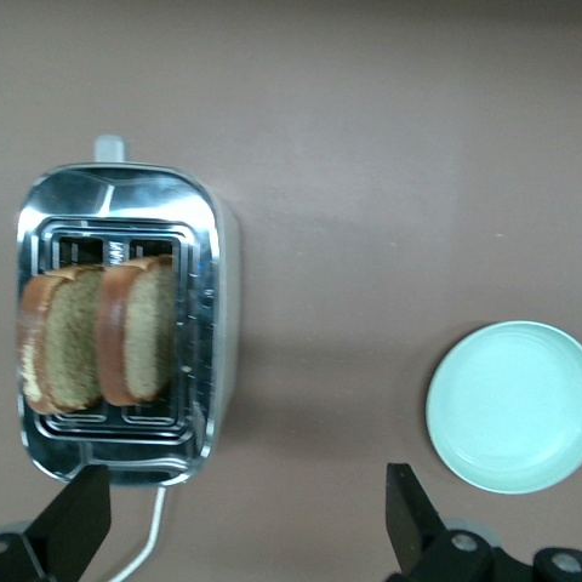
Is the separation between the slice near x=55, y=326 and the tool tip below 44 cm? (yes/no) Answer: Yes.
is the bread near x=136, y=308 on the gripper's right side
(yes/no) Answer: No.
how far ahead along the gripper direction is the bread near x=136, y=308
[cm] Answer: Close to 16 cm.
How much higher or lower than the tool line is the bread near x=136, y=308, as seen by the wrist camera in cm? Answer: Moving 4 cm up aligns it.
